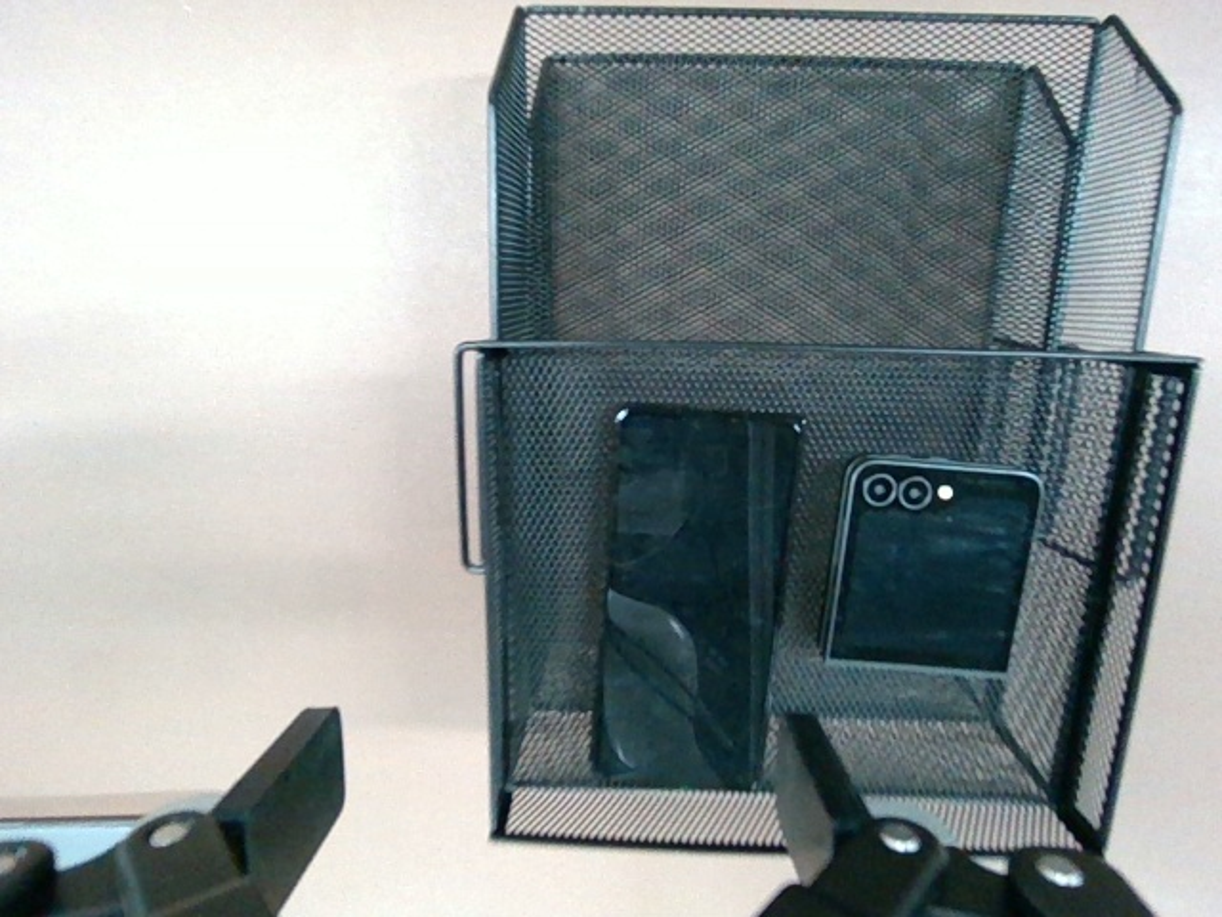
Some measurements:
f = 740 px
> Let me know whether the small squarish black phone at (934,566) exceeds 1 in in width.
yep
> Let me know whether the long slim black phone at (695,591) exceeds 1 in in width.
yep
